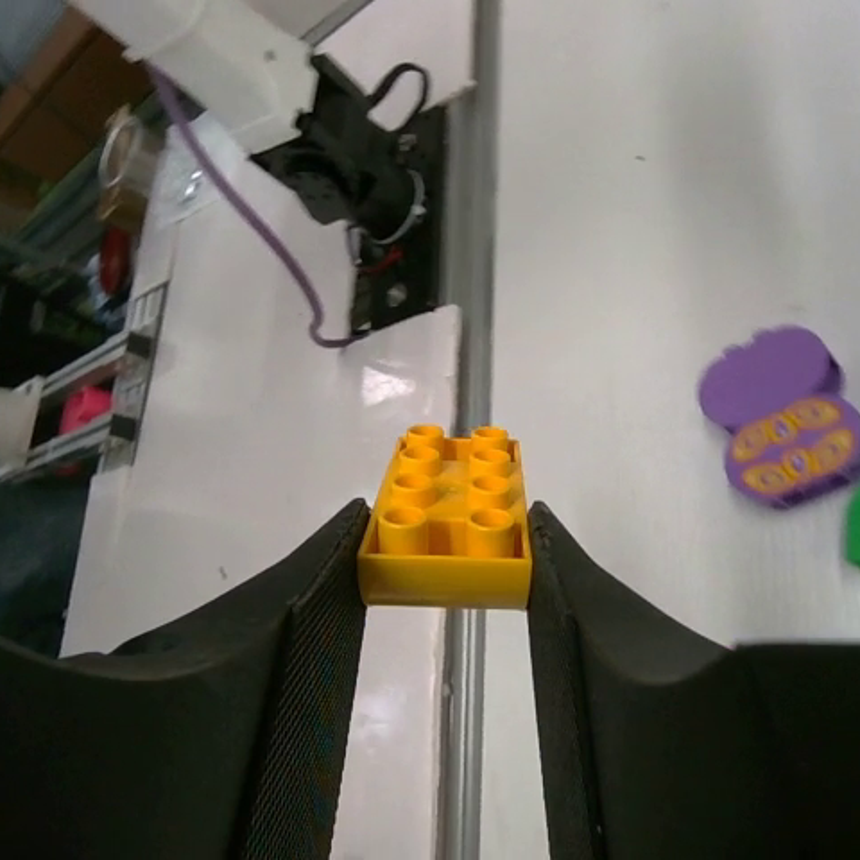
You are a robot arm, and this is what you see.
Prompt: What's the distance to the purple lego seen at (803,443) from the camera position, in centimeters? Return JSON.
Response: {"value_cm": 31.5}

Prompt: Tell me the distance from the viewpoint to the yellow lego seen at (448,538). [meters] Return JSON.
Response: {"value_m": 0.132}

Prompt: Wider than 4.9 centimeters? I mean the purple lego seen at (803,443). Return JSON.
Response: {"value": true}

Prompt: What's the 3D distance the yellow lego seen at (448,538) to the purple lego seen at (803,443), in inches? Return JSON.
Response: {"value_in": 9.4}

